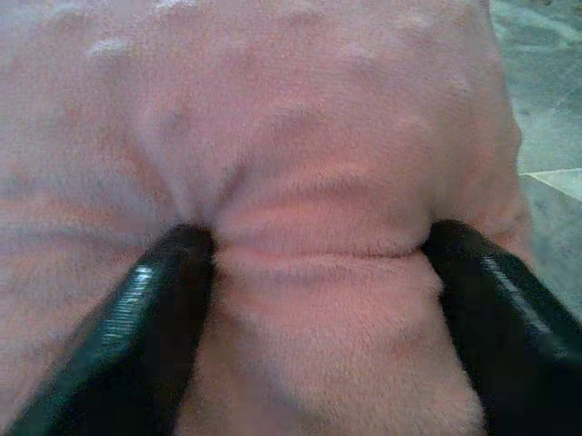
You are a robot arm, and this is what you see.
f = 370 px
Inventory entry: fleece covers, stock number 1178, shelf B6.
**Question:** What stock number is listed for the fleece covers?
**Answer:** The stock number listed is 1178.

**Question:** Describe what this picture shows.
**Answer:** Two dark gripper fingers are pressing into a soft, pink, fuzzy item with raised bumps, with a grey-green surface visible at the right.

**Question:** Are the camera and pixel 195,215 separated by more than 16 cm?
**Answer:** No.

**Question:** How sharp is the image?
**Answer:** The image is rather soft and grainy, with the nearest parts at the bottom looking blurry.

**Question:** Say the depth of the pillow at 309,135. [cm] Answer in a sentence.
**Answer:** Seen from the camera, the pillow at 309,135 lies at a depth of 7.9 cm.

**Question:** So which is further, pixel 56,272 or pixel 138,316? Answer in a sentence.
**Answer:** Comparing pixel 138,316 and pixel 56,272, the more distant object is pixel 56,272.

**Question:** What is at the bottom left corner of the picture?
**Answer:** It is a dark, shiny gripper finger.

